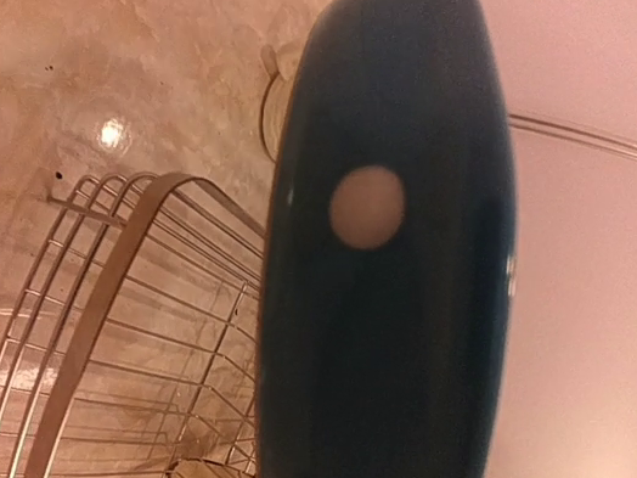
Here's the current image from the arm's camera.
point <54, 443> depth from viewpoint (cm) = 13.1
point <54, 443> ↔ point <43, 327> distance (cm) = 12.4
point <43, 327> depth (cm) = 23.0
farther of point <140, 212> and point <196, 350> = point <196, 350>
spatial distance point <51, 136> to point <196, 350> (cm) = 23.8
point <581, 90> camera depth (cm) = 58.9
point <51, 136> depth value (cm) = 20.8
